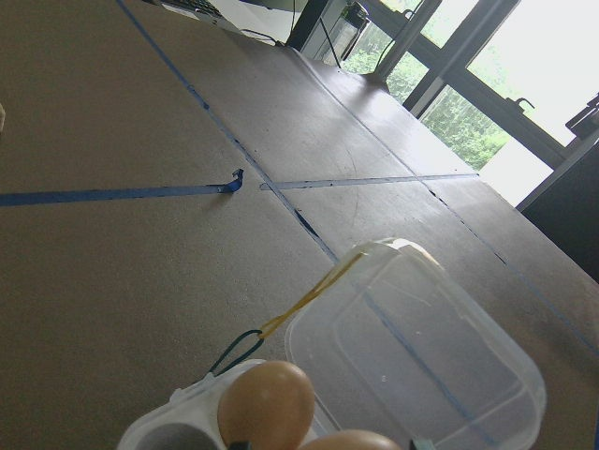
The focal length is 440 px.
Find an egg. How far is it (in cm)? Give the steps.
Location: (267, 407)
Opposite edges: (218, 405), (314, 405)
Size in pixels = 314 − 218 = 96 px
Real size ≈ 4.3 cm
Depth = focal length × real size / size in pixels = 440 × 4.3 / 96 = 19.7 cm
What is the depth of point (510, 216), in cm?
98.6
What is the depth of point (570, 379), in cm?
53.2
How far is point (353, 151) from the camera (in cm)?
69.1
